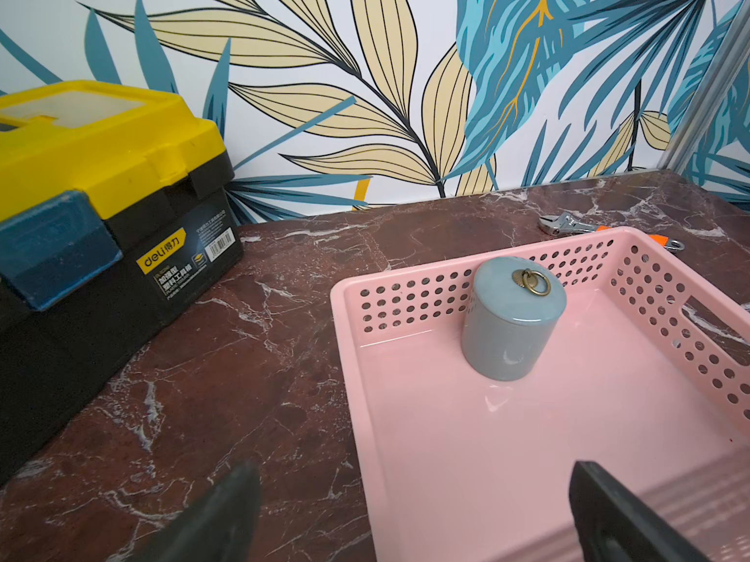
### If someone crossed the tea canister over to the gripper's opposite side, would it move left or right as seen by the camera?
left

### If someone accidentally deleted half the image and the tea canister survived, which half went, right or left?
left

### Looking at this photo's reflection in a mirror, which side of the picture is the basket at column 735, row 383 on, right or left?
left

